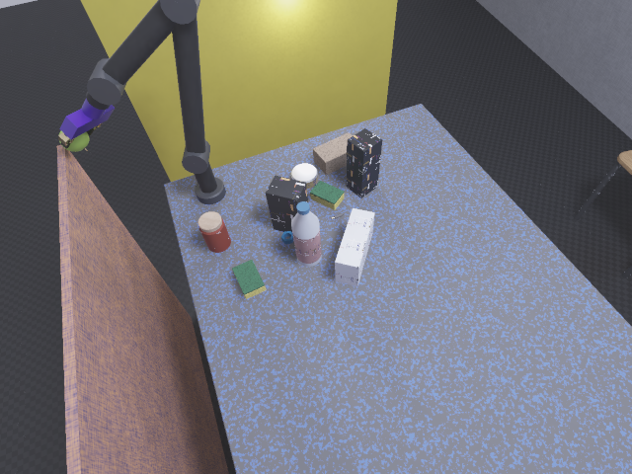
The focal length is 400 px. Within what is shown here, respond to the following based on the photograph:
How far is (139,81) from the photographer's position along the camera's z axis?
126.8cm

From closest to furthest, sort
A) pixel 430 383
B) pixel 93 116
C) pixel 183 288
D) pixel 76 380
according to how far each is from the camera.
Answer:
1. pixel 76 380
2. pixel 430 383
3. pixel 93 116
4. pixel 183 288

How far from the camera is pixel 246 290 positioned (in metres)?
1.009

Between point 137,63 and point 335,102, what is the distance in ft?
3.012

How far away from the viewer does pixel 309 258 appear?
3.427ft

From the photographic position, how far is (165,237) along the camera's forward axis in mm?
2283

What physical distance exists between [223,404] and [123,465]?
21.2 centimetres

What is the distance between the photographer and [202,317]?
3.303 feet

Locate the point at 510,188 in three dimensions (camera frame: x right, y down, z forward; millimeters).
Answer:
(1145, -288, 2364)

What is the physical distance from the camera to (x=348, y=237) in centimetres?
100.9

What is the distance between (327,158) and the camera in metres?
1.236

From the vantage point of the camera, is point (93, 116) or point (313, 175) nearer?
point (93, 116)

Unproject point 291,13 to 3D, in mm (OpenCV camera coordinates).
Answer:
(-78, -721, 1291)

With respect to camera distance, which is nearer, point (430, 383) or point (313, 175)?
point (430, 383)

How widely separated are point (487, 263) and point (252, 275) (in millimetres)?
617

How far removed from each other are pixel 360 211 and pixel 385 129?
0.464m

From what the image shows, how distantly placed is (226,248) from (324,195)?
12.64 inches

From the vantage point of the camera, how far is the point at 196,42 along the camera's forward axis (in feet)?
2.780

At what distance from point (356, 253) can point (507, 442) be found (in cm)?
50.3

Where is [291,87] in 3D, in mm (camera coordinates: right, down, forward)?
(-90, -559, 1498)

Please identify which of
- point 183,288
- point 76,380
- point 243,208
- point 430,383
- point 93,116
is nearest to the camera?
point 76,380

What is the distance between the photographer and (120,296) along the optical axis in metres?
1.080
